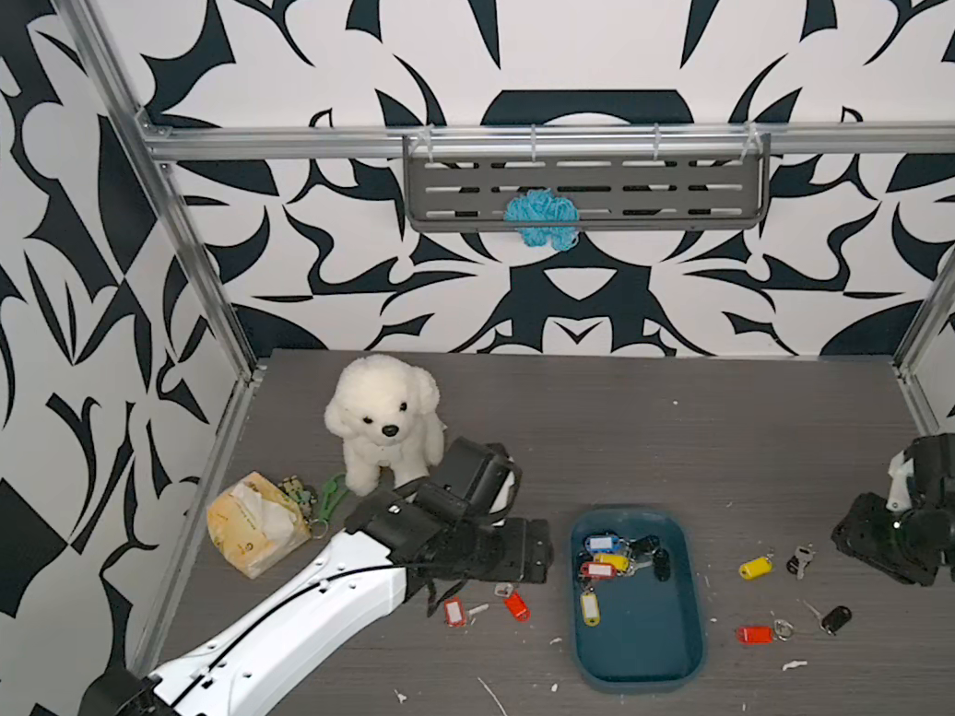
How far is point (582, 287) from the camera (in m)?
1.160
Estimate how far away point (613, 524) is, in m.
1.015
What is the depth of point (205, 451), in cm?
115.8
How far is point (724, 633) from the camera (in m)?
0.919
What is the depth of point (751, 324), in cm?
122.3
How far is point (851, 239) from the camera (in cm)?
109.3
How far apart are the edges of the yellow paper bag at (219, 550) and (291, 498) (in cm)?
11.5
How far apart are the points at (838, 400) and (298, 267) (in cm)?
92.4
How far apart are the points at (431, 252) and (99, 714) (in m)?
0.817
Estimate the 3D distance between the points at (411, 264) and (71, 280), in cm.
46.1
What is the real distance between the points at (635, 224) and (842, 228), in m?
0.354
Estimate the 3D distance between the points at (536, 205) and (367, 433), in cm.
37.7
